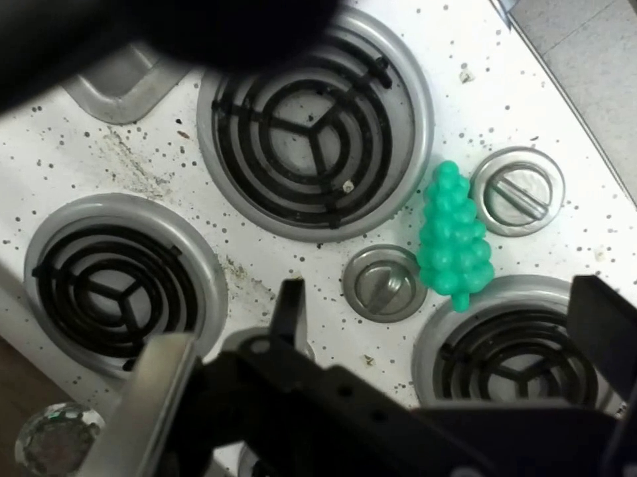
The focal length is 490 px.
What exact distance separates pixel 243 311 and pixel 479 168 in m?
0.18

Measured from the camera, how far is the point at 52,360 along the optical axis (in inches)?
14.55

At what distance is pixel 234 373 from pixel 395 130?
0.19 meters

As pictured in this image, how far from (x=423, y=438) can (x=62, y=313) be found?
322mm

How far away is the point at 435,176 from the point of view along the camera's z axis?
268 mm

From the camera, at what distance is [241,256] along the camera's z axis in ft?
1.05

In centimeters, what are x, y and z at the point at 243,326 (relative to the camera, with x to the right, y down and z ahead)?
(-5.1, 6.0, 33.6)

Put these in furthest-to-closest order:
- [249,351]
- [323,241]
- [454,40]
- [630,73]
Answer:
[630,73] → [323,241] → [454,40] → [249,351]

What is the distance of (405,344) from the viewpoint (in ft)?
1.04

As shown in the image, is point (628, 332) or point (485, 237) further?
point (485, 237)

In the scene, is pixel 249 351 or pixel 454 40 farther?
pixel 454 40

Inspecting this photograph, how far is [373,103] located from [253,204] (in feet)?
0.30

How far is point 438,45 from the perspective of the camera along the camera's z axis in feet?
0.85

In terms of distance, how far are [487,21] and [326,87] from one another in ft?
0.30

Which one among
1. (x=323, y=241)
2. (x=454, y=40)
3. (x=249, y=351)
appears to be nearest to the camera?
(x=249, y=351)

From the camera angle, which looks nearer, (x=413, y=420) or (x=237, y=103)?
(x=413, y=420)

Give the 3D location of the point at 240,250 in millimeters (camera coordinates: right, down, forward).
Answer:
(-50, 7, 318)

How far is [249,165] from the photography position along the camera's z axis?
0.942ft

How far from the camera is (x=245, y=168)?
289mm

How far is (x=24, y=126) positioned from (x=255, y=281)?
0.17 meters

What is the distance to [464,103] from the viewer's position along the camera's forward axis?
26.6cm

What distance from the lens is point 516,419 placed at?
0.09 metres

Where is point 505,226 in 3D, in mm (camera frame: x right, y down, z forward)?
(109, -7, 276)
